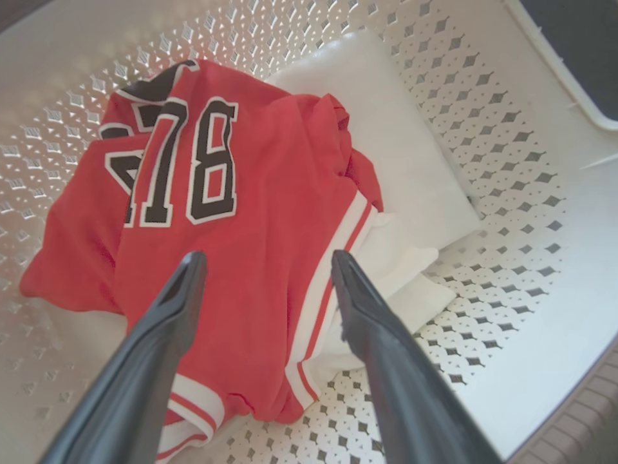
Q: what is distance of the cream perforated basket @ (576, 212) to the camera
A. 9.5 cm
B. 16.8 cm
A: B. 16.8 cm
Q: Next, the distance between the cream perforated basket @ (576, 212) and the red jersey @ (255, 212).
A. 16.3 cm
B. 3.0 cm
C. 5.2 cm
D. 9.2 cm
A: A. 16.3 cm
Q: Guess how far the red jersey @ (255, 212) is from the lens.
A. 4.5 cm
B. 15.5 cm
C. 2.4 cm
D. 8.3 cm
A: B. 15.5 cm
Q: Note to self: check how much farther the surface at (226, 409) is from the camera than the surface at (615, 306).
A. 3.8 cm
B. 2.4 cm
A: A. 3.8 cm
